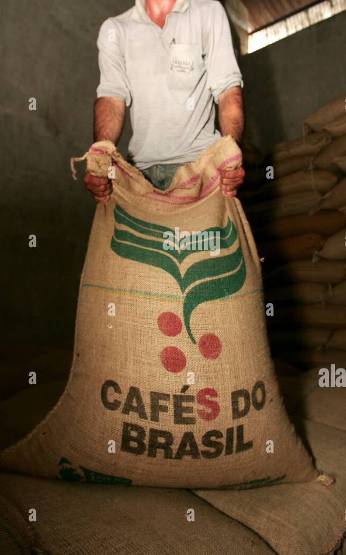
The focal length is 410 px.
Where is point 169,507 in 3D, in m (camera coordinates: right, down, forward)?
(-0.01, 0.43, 0.78)

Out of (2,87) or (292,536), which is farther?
(2,87)

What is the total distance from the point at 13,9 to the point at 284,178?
2139 mm

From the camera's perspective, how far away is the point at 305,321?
2.42 metres

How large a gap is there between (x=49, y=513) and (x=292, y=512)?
1.56 feet

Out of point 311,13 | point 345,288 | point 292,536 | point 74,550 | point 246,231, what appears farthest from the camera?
point 311,13

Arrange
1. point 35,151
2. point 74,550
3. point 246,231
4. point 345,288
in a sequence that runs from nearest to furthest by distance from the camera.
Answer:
point 74,550
point 246,231
point 345,288
point 35,151

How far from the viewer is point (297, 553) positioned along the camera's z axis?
76 cm

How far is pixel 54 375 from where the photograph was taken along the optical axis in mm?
1921

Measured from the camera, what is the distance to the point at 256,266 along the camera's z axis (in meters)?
0.98

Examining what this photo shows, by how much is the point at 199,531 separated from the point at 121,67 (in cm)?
128

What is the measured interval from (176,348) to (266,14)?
5.17m

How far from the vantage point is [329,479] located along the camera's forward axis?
940mm

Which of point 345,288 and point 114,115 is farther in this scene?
point 345,288

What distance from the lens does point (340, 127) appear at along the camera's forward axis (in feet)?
8.40

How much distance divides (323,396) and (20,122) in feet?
8.26

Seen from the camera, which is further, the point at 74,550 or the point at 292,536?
the point at 292,536

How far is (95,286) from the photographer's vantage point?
92 cm

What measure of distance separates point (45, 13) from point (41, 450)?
123 inches

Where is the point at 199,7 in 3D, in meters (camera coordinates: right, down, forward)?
(0.09, -0.89, 1.31)

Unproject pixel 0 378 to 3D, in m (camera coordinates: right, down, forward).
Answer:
(-0.75, 0.44, 1.83)

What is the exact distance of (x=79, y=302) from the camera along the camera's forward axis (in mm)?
945

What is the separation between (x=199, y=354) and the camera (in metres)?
0.84
